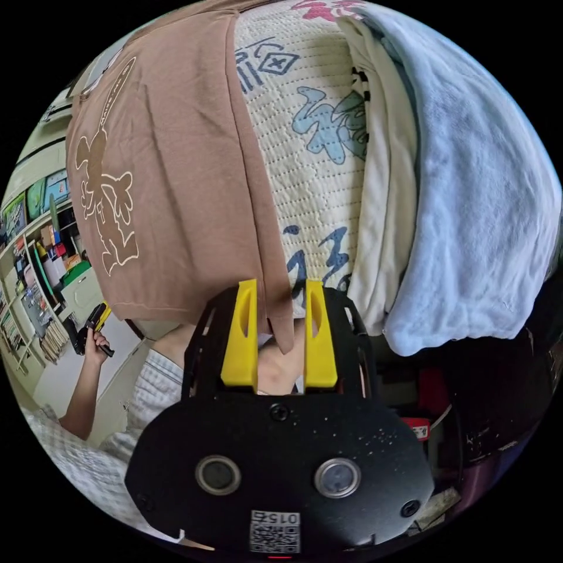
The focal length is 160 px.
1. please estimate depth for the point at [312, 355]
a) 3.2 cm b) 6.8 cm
b) 6.8 cm
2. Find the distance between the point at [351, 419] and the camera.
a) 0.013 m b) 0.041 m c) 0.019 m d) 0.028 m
b) 0.041 m
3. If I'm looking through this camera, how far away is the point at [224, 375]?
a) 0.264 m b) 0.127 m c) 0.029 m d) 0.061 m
d) 0.061 m
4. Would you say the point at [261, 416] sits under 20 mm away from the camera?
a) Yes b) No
b) No
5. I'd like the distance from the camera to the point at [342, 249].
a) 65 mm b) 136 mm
b) 136 mm
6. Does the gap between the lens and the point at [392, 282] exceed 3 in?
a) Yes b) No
a) Yes
